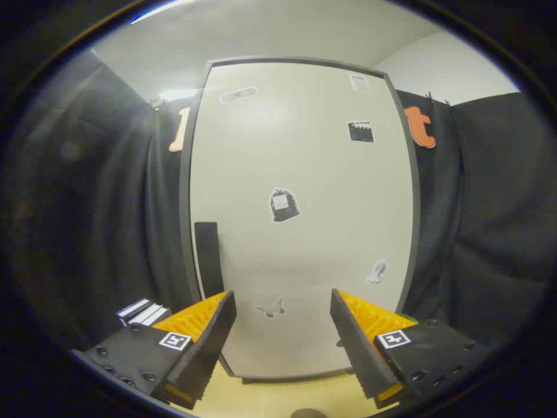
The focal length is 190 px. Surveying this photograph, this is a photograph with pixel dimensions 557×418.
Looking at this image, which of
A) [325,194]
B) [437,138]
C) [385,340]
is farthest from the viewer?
[437,138]

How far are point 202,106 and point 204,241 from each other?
22.8 cm

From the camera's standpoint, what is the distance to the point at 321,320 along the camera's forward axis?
243 mm

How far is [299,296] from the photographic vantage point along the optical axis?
0.24m

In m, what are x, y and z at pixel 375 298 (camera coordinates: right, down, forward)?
(0.151, 0.161, 0.243)

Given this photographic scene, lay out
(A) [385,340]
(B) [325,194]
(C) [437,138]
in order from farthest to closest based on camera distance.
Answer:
(C) [437,138], (B) [325,194], (A) [385,340]

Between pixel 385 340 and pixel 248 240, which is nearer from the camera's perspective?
pixel 385 340

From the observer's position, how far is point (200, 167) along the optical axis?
0.787 ft

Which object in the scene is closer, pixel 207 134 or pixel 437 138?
pixel 207 134

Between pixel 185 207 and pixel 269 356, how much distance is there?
0.32m

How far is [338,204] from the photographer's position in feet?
0.78

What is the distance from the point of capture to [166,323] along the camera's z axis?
78 millimetres

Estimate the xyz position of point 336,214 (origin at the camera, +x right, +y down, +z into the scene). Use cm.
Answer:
(7.5, 0.7, 23.9)

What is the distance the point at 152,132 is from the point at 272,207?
0.94m

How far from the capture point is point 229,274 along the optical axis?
0.789 feet

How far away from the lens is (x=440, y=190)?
61.1cm

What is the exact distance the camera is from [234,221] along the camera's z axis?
24.0cm

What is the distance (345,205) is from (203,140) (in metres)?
0.22

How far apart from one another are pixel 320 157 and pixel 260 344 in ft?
1.13

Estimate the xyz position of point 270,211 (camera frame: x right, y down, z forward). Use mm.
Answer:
(-10, 4, 239)

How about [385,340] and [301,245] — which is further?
[301,245]

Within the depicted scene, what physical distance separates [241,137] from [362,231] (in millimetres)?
218

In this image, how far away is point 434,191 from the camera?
0.62 metres
